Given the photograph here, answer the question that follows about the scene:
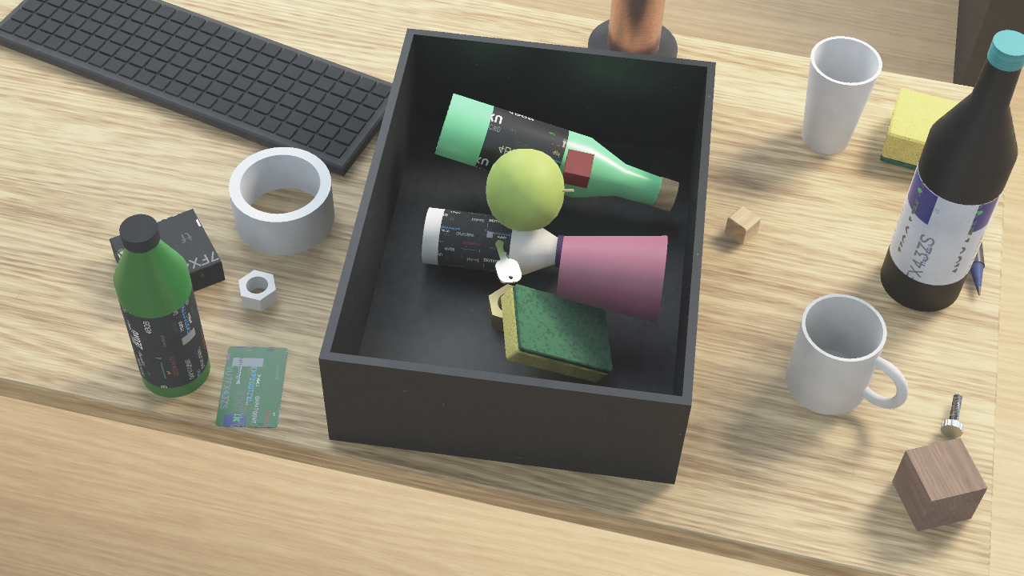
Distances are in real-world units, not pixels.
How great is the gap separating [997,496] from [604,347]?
107.7 centimetres

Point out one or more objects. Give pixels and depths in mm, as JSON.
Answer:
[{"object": "cup", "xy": [614, 273], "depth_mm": 1273}]

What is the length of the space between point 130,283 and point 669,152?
576mm

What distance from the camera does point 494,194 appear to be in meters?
1.315

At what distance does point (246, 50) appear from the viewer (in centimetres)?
155.4

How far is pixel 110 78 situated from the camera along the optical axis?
5.011 ft

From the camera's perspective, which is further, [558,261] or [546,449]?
[558,261]

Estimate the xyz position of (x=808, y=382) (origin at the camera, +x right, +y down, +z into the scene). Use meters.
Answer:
(0.259, 0.082, 1.283)

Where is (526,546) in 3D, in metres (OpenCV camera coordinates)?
(0.020, 0.364, 2.077)

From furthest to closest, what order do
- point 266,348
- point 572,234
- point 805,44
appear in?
point 805,44
point 572,234
point 266,348

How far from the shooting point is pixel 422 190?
1455mm

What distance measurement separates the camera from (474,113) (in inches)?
54.05

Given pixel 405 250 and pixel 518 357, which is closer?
pixel 518 357

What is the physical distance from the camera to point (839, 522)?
4.058ft

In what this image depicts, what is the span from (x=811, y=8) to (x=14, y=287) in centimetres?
185.2

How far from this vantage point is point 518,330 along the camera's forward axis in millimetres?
1259

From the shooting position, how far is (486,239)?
4.442ft

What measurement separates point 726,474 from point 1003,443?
1.093 meters
